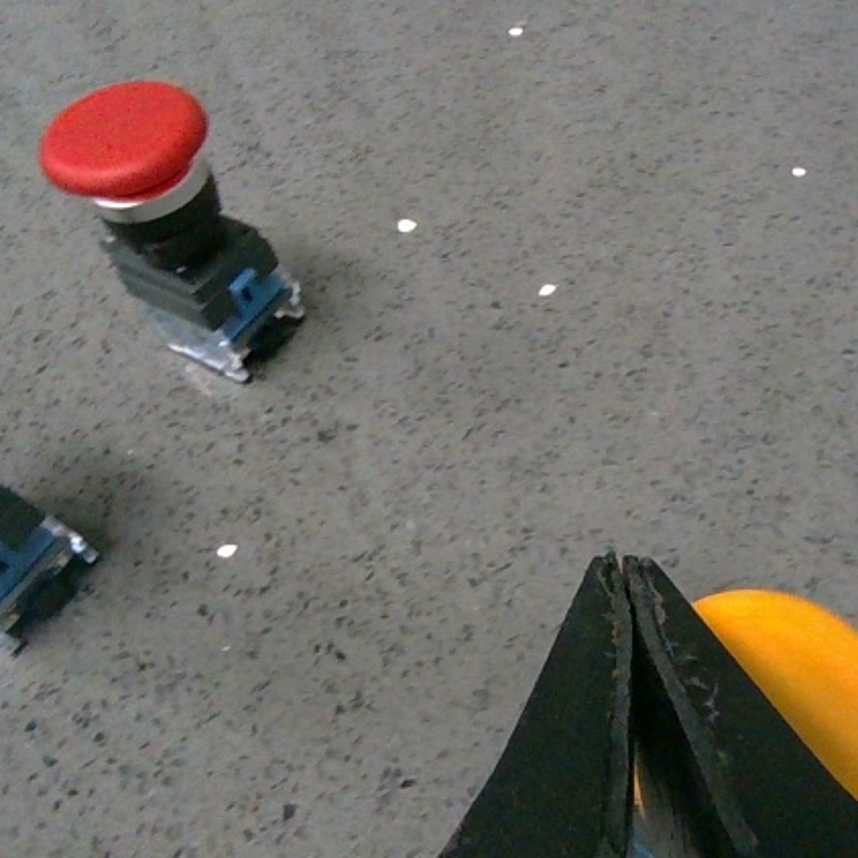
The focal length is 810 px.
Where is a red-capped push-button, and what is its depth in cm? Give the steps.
Location: (127, 141)
Opposite edges: (41, 141), (202, 141)
Apparent size = 202 - 41 = 161 px
True size: about 3.6 cm
Depth = focal length * true size / apparent size = 810 * 3.6 / 161 = 18.1 cm
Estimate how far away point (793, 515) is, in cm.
20.3
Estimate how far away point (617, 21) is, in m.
0.33
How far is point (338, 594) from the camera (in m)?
0.20
